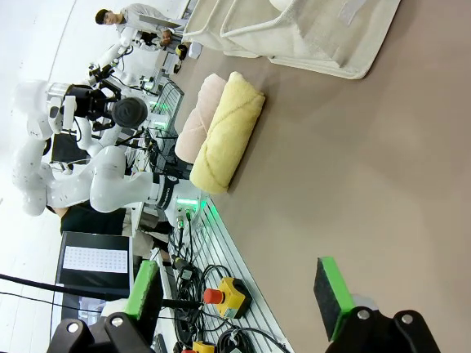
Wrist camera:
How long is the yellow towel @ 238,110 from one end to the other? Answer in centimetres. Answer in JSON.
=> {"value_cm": 21.8}
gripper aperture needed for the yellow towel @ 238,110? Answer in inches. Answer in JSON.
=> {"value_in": 2.9}
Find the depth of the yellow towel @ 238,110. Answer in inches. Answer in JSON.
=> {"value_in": 19.8}
